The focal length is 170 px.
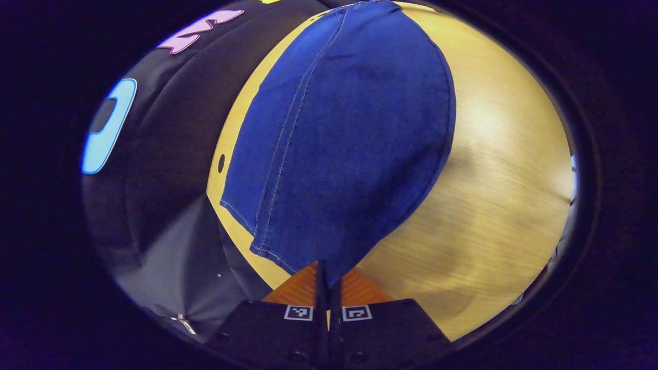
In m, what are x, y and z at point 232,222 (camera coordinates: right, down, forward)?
(-0.186, 0.082, 0.273)

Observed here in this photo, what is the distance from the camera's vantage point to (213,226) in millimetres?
453

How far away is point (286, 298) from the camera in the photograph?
0.071m

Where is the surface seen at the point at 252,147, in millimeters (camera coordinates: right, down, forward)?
(-117, -66, 228)

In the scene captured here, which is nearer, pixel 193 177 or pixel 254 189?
pixel 254 189

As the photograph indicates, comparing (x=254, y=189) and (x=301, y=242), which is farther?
(x=254, y=189)

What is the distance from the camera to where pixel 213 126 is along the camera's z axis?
0.428 meters

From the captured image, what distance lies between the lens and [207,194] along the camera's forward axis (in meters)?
0.456

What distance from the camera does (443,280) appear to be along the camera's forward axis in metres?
0.078

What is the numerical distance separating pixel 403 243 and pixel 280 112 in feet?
0.717

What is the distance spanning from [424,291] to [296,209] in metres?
0.143

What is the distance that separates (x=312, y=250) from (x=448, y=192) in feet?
0.415

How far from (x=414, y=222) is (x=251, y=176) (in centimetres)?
21.6

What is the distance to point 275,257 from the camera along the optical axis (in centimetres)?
17.3

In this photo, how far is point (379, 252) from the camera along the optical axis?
11.2 cm

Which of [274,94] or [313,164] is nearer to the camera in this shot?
[313,164]

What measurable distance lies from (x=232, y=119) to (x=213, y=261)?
1.623 ft

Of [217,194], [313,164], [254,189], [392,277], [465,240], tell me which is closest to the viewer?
[465,240]

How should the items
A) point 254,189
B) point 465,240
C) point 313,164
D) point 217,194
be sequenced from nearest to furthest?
point 465,240, point 313,164, point 254,189, point 217,194

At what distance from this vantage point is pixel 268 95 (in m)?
0.228

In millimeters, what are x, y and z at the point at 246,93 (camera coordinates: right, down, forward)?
(-235, -299, 362)

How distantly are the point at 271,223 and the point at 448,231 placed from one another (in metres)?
0.174

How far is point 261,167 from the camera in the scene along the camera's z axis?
0.685 ft
